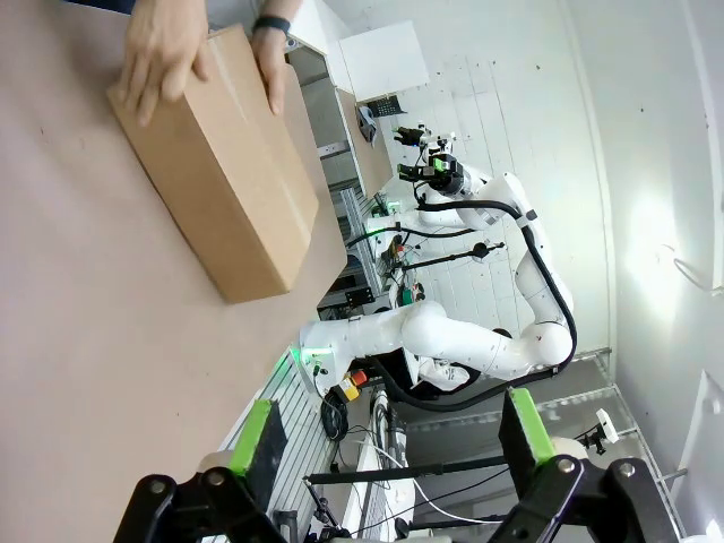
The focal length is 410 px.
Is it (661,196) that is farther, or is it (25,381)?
(661,196)

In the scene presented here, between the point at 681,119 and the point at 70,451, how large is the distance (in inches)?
117.84

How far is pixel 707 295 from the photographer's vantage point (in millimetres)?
2011

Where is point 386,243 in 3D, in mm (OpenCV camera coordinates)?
(127, -178, 2156)

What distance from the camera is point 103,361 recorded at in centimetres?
34.5

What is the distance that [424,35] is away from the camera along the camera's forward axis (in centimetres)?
284.7

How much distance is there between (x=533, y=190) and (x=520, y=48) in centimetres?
120.7

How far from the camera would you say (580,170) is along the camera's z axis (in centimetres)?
307.5

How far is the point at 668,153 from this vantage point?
6.991ft

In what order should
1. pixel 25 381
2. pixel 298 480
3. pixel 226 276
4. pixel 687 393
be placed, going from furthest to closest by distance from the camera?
pixel 687 393
pixel 298 480
pixel 226 276
pixel 25 381

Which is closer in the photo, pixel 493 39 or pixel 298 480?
pixel 298 480

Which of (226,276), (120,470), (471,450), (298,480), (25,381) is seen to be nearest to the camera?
(25,381)

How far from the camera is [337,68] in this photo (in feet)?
6.266

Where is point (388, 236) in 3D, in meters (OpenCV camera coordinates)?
(0.139, -0.214, 2.153)

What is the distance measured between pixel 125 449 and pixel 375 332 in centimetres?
76.5

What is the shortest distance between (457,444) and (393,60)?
3.086 meters

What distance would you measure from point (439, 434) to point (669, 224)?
263.4 centimetres

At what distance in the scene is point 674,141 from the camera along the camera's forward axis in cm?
202.1

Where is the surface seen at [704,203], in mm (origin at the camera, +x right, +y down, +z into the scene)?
(2118, -462, 1881)

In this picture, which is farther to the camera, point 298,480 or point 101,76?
point 298,480

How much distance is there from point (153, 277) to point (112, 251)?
0.221 ft

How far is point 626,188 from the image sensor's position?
280.8 centimetres

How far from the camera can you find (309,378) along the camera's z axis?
3.531ft
